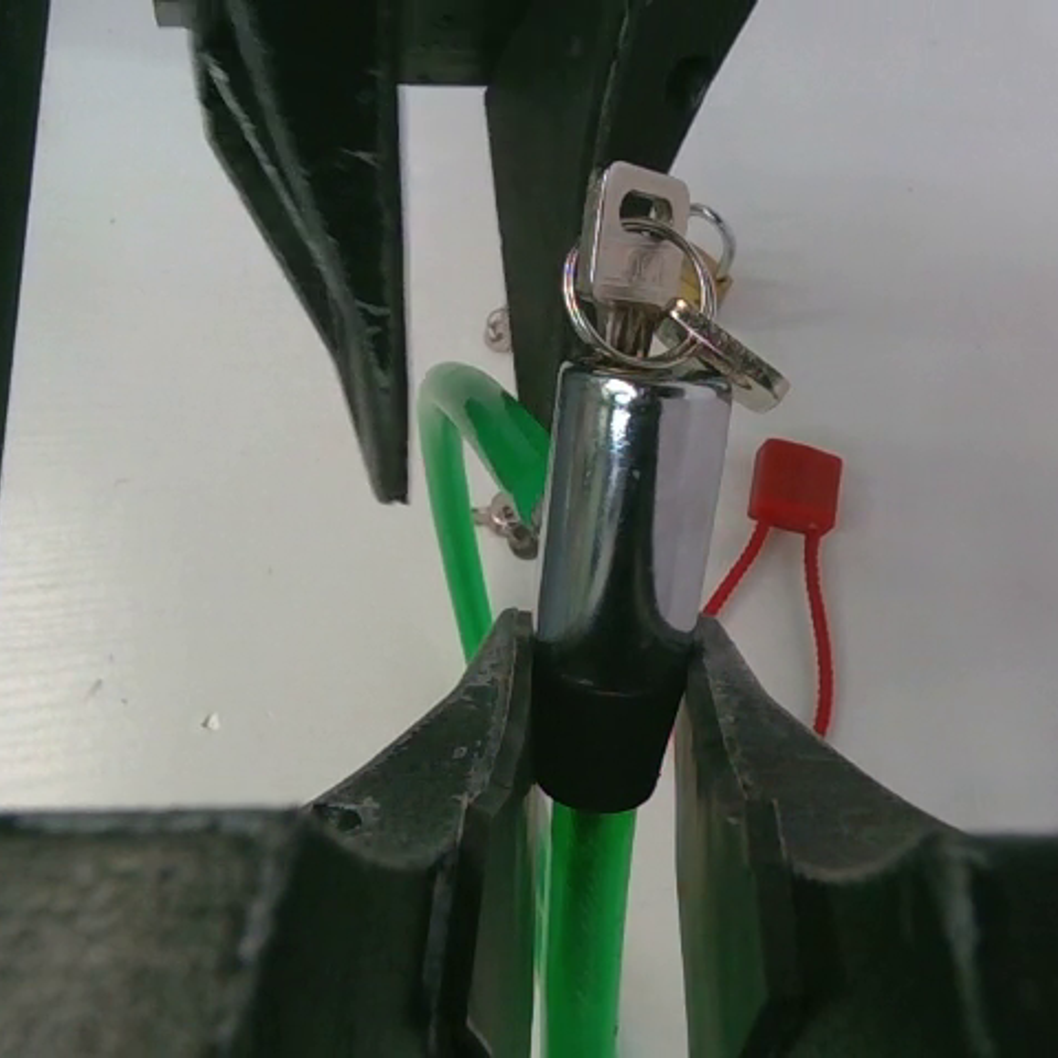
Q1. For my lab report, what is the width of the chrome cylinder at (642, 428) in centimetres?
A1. 2.0

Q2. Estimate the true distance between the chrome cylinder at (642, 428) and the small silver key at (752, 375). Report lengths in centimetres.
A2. 1.6

